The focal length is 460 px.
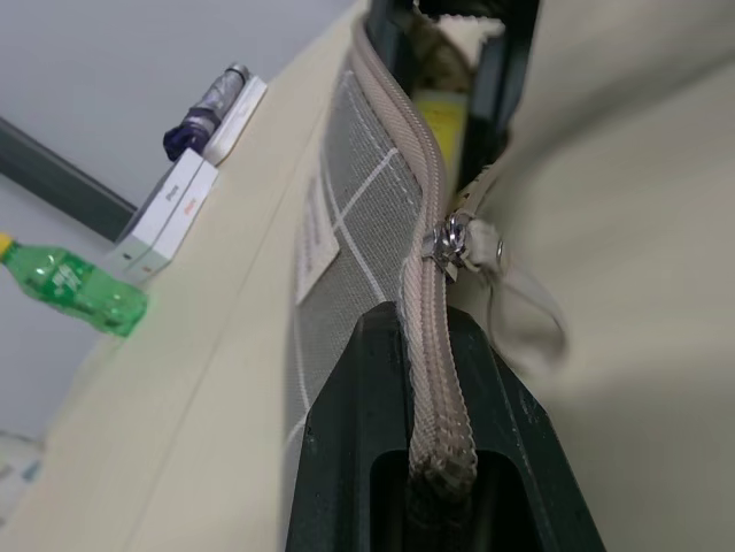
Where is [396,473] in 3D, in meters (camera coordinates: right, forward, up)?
(0.004, 0.059, -0.025)

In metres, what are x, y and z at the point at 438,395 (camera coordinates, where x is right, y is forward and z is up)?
(0.010, 0.063, -0.016)

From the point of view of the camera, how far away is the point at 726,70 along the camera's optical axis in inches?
5.36

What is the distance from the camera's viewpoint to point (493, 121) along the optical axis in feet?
0.43

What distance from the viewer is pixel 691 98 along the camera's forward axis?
0.14 metres

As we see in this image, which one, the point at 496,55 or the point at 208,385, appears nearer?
the point at 496,55

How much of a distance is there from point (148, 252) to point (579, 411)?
536mm

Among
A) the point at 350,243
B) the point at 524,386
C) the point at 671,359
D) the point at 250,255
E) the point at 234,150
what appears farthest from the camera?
the point at 234,150

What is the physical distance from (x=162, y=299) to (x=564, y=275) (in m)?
0.44

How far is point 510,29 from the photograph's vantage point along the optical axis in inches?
5.05

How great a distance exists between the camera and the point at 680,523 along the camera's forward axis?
85 millimetres

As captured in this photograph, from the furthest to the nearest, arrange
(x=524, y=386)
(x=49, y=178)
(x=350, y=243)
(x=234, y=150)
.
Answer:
(x=49, y=178), (x=234, y=150), (x=350, y=243), (x=524, y=386)

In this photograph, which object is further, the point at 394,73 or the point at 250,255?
the point at 250,255

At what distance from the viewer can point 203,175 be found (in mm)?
623

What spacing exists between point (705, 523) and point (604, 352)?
4.1cm

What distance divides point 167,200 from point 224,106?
0.21 m

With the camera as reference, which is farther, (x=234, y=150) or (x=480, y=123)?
(x=234, y=150)

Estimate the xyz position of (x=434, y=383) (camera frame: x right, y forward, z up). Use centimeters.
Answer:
(1.0, 6.4, -1.5)

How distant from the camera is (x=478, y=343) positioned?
70 millimetres

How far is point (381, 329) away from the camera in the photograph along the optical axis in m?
0.07

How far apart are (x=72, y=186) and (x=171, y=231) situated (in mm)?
449

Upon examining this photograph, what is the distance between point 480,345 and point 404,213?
1.71 inches

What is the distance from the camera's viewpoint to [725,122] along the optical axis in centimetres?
12.7
